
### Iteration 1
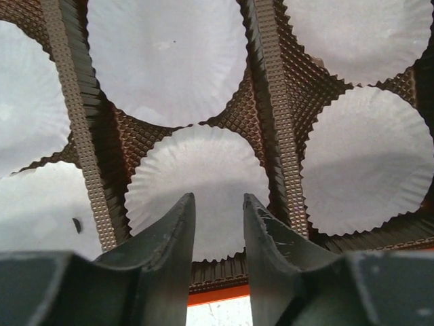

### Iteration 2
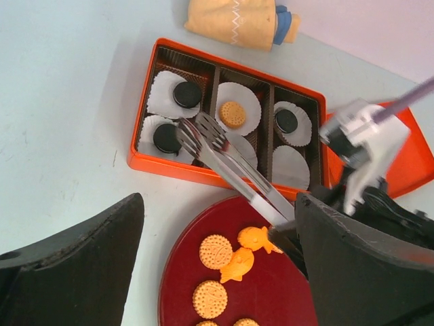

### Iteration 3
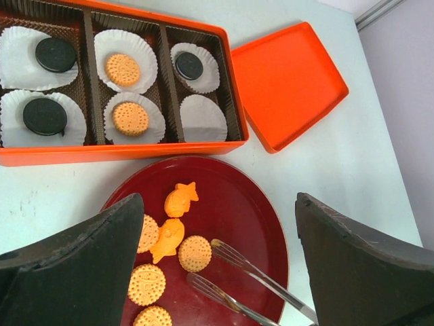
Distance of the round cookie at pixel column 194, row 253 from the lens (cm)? 40.1 cm
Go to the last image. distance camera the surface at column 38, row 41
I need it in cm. 37.5 cm
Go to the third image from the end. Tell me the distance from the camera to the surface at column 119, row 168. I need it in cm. 18.4 cm
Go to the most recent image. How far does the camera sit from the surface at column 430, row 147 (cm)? 73.4 cm
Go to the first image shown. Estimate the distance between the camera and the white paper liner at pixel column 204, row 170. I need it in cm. 18.1 cm
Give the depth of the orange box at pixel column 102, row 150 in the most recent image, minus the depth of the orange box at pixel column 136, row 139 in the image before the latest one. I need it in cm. -5.5 cm
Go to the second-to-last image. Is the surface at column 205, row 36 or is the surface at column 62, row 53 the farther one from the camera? the surface at column 205, row 36
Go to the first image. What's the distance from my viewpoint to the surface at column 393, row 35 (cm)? 17.4 cm
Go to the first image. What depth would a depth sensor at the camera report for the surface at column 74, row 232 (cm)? 20.4 cm
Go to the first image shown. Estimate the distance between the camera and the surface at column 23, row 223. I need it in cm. 20.1 cm
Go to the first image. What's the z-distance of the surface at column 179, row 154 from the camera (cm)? 18.0 cm
